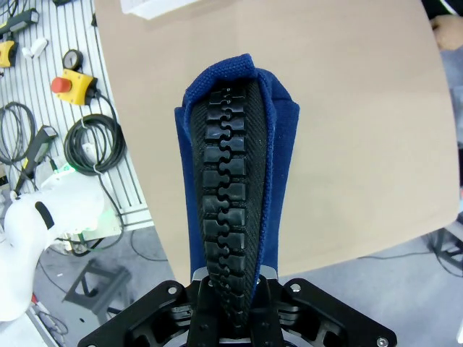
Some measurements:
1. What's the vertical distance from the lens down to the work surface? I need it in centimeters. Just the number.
41.2
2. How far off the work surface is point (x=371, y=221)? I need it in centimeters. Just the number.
0.0
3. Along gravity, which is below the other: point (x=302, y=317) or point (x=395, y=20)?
point (x=395, y=20)
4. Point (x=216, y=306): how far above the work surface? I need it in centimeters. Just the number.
34.0
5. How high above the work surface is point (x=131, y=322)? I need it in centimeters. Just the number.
34.9
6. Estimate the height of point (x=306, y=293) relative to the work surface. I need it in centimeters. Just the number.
32.7
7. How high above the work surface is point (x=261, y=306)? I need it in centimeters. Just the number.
33.7
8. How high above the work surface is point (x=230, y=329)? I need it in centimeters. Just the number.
34.4
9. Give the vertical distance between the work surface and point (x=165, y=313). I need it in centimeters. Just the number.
33.8
